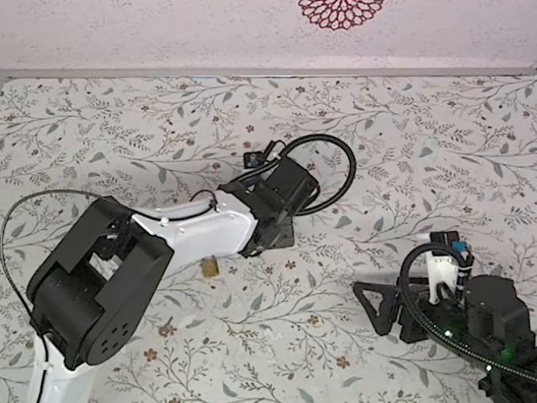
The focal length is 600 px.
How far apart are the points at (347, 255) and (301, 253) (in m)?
0.076
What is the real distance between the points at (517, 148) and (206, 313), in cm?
64.8
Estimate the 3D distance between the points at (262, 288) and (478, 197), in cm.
42.0
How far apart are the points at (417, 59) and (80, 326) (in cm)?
96.2
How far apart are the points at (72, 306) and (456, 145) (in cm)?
82.5
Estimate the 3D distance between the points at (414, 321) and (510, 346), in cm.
12.4
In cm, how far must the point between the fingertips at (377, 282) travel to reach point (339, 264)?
10.7
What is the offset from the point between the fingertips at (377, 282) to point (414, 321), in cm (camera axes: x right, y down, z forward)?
2.2, 2.3, -10.4
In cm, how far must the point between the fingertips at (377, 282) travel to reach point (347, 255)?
11.3
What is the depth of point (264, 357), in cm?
87.1
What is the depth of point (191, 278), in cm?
94.6
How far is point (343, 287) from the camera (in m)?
0.943
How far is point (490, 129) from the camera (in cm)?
115.0
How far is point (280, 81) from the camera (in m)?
1.229
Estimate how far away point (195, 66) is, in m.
1.271
